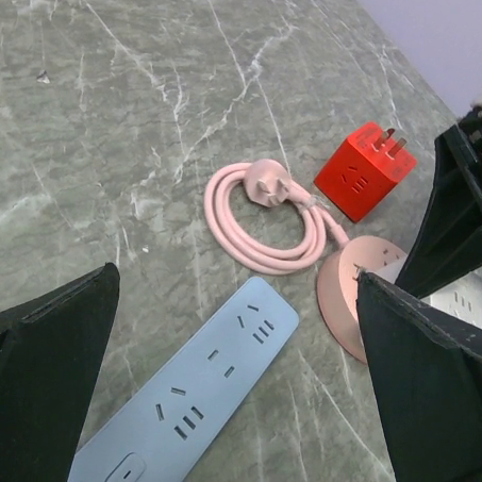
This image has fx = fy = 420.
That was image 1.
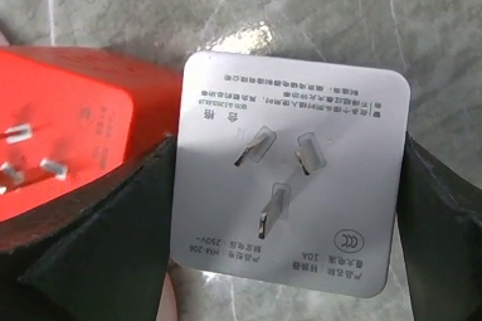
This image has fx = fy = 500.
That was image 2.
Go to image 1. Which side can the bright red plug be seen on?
right
